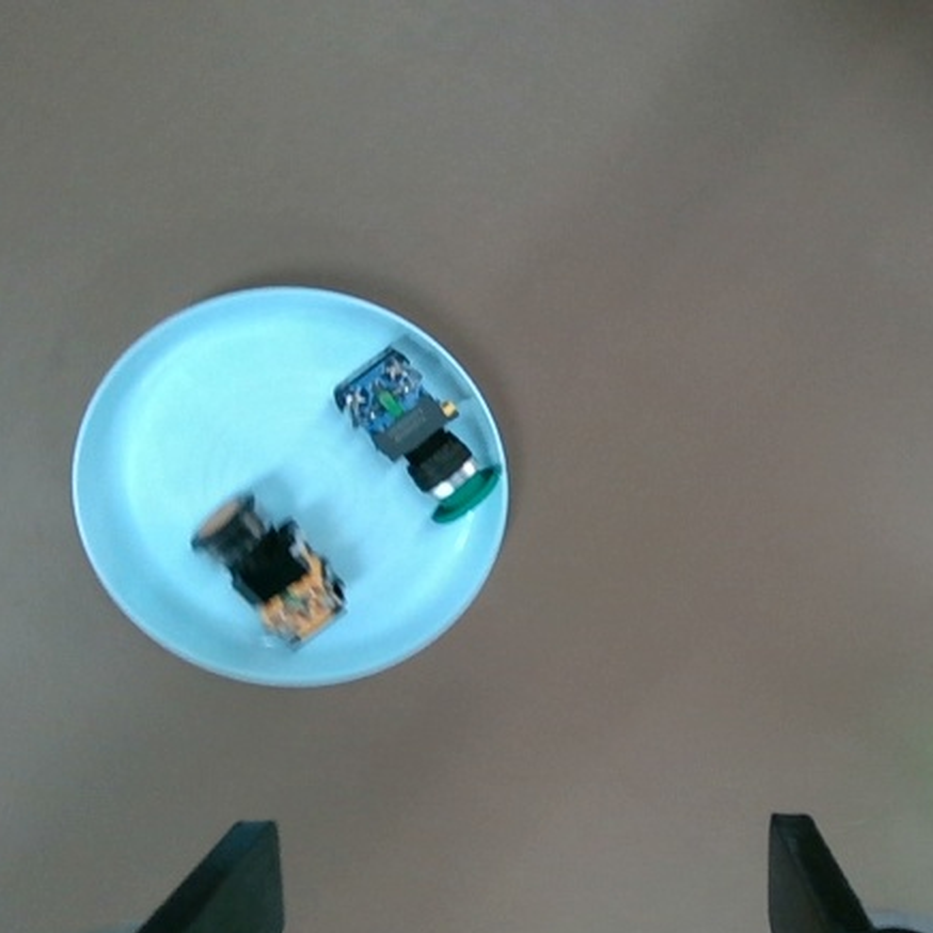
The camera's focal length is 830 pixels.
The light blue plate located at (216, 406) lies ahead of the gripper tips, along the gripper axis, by 20.9 cm.
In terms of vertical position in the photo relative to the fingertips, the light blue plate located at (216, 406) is further up.
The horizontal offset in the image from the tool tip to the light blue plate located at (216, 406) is 15.1 cm left.
